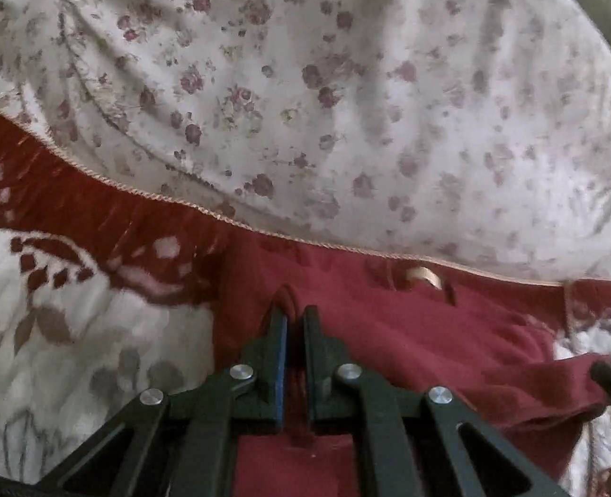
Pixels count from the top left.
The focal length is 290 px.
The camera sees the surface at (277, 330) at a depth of 11cm.
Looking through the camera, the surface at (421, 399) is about 7cm away.
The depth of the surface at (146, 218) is 29cm.
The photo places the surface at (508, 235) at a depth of 36cm.
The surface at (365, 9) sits 24cm from the camera.
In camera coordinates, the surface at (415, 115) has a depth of 29cm.
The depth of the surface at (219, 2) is 24cm.
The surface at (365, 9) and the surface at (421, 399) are 35cm apart.
